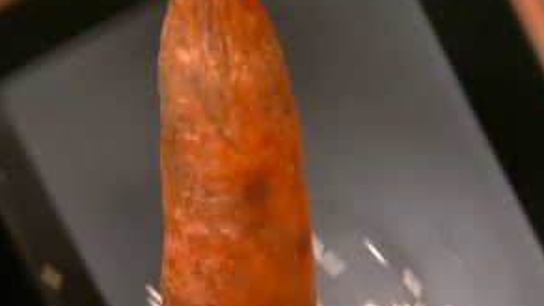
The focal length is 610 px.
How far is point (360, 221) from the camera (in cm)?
21.5
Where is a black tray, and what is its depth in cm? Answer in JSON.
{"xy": [8, 34], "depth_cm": 21.9}
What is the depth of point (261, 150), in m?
0.077
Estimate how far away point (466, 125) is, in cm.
21.3
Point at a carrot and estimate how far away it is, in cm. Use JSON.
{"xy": [237, 278], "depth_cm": 7.8}
